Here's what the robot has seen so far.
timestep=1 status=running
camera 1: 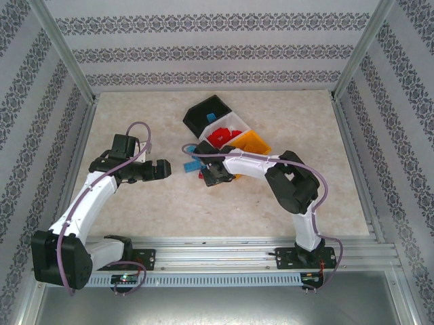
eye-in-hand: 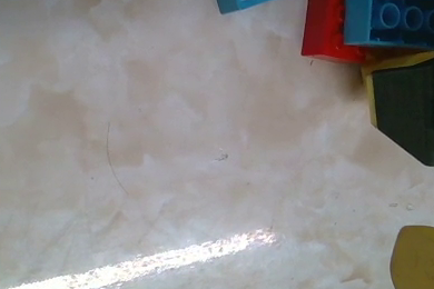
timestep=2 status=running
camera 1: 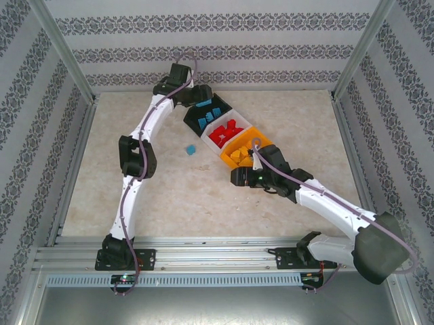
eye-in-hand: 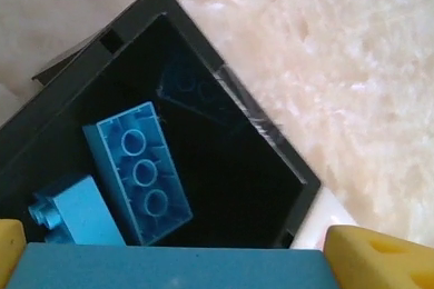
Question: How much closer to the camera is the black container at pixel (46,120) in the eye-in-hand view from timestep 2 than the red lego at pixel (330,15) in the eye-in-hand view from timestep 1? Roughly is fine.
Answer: 0.11 m

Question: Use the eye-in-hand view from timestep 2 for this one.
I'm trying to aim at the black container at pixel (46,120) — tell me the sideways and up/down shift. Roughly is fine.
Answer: left by 0.04 m, then up by 0.00 m

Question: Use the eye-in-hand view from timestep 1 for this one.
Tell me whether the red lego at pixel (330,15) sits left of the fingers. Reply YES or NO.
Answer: NO

